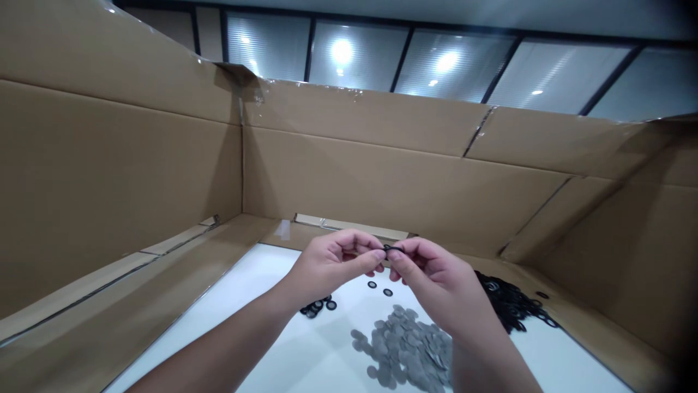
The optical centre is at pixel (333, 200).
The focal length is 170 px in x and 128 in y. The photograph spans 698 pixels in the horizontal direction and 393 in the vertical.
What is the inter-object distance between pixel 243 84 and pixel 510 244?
1.19 m

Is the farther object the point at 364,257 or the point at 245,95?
the point at 245,95

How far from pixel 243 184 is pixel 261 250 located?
35.9cm

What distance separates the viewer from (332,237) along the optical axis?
18.6 cm

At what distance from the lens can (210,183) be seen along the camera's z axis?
551 mm

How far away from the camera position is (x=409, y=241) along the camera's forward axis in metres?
0.18

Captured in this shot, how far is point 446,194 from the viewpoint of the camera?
59.2 centimetres

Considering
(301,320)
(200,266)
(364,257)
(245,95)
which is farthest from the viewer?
(245,95)

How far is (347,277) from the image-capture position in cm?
16.5

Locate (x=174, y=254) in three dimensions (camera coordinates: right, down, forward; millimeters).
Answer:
(-438, 197, 472)

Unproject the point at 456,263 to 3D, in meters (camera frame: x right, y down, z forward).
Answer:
(0.111, 0.076, 0.155)

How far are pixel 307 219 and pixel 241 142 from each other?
0.46 metres

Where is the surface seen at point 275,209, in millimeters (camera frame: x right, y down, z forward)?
(-239, 51, 707)

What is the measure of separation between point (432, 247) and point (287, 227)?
1.926 feet

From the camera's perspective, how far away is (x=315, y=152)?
58.6cm

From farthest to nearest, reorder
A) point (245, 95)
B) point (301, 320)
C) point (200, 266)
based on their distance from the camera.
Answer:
point (245, 95), point (200, 266), point (301, 320)

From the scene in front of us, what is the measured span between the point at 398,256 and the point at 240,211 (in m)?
0.74

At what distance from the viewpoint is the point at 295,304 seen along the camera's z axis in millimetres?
169

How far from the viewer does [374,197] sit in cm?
62.9

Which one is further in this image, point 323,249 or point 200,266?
point 200,266

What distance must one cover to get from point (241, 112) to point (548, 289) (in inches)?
49.37

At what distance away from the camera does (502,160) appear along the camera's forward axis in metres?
0.51
